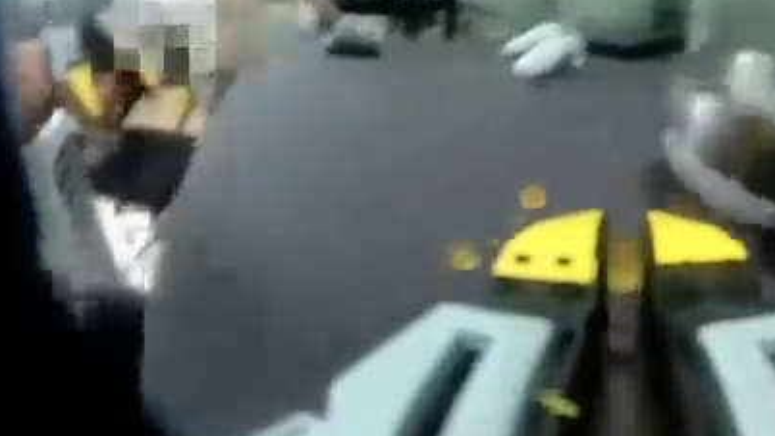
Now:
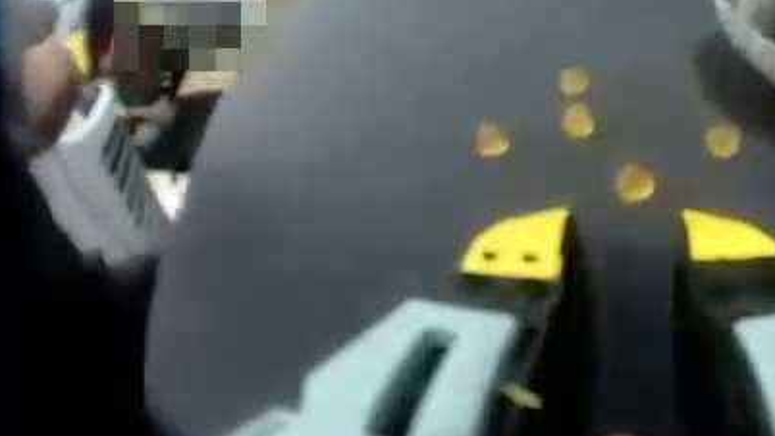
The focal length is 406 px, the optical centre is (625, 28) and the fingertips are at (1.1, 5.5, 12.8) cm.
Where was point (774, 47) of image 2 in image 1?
[716, 176]
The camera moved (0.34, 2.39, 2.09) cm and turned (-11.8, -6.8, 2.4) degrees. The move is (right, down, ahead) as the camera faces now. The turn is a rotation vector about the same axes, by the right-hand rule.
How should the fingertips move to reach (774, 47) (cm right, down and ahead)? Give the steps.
Match in image 1: (716, 176)
Lens distortion: too large to triangulate
Depth by eye ≈ 17.0 cm
Right of the camera ≈ 6.5 cm
Down from the camera ≈ 0.8 cm
From the fingertips = (right, down, depth) − fingertips = (6.5, 0.8, 17.0) − (1.1, 5.5, 12.8) = (5.4, -4.7, 4.2) cm
Between the fingers? no
